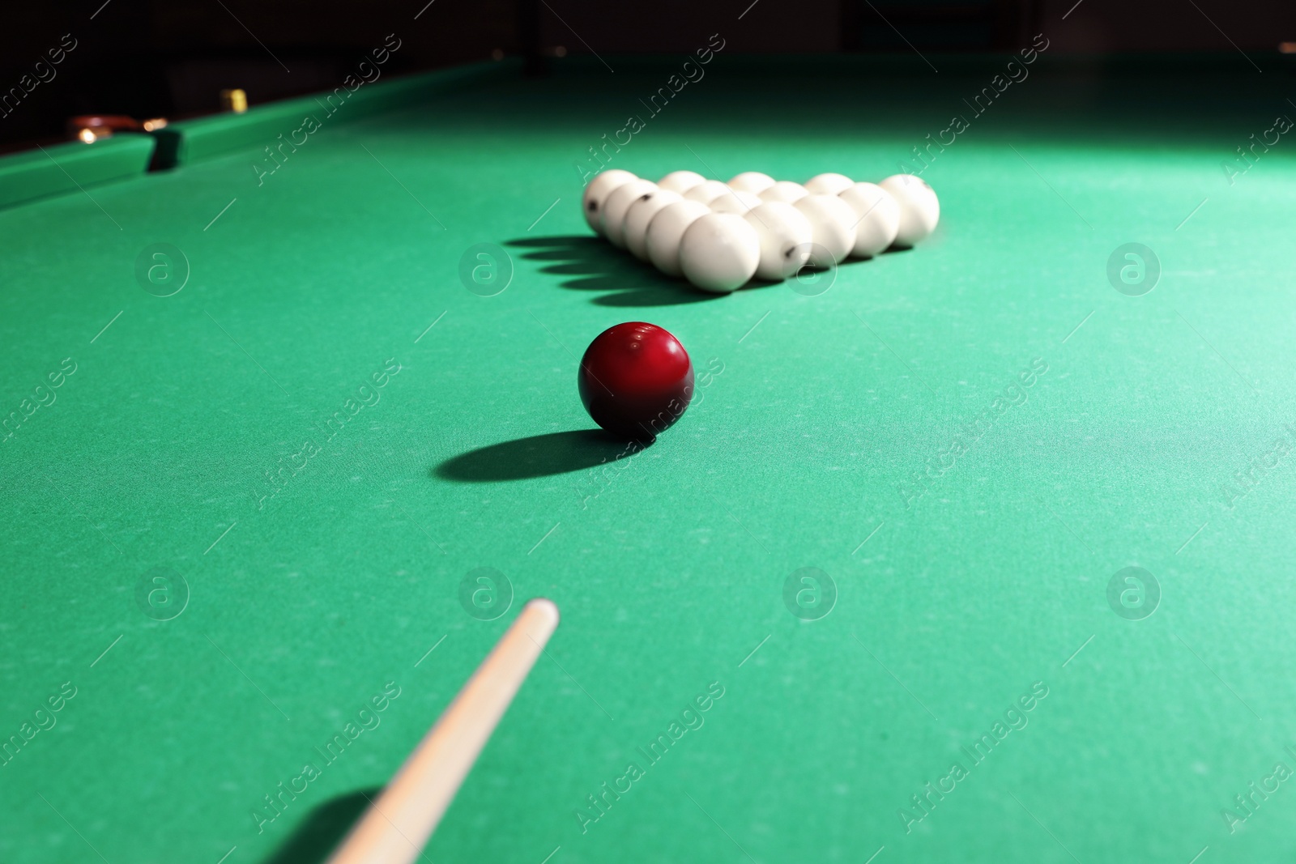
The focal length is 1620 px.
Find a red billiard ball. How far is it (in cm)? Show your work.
Position in the image: (635, 380)
Edge pixels: (621, 324), (651, 440)
Size in the image = sqrt((651 - 621)**2 + (440 - 324)**2) = 120 px
Actual size ~ 7.2 cm
Distance = focal length * actual size / size in the image = 1620 * 7.2 / 120 = 97.2 cm
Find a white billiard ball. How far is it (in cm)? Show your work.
Position in the image: (719, 253)
Edge pixels: (684, 278), (751, 227)
Size in the image = sqrt((751 - 684)**2 + (278 - 227)**2) = 84 px
Actual size ~ 6.4 cm
Distance = focal length * actual size / size in the image = 1620 * 6.4 / 84 = 123.4 cm
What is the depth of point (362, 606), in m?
0.821
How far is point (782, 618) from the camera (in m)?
0.801
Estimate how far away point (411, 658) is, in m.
0.783
